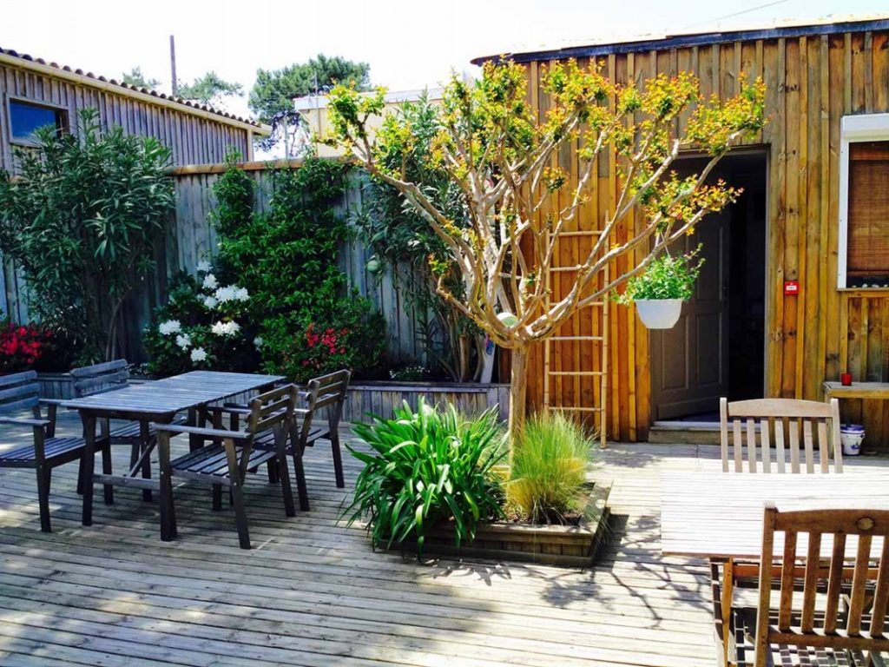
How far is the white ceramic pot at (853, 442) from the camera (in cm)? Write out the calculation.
Endpoints: (852, 423), (852, 456)
Actual span ≈ 25.0 cm
Span in pixels = 456 − 423 = 33 px
Focal length ≈ 780 px
Distance from the camera = focal length × actual span ÷ span in pixels = 780 × 25.0 ÷ 33 = 590.9 cm
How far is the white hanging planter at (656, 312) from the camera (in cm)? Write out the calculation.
Endpoints: (636, 309), (682, 309)
Actual span ≈ 31.5 cm
Span in pixels = 682 − 636 = 46 px
Distance from the camera = focal length × actual span ÷ span in pixels = 780 × 31.5 ÷ 46 = 534.1 cm
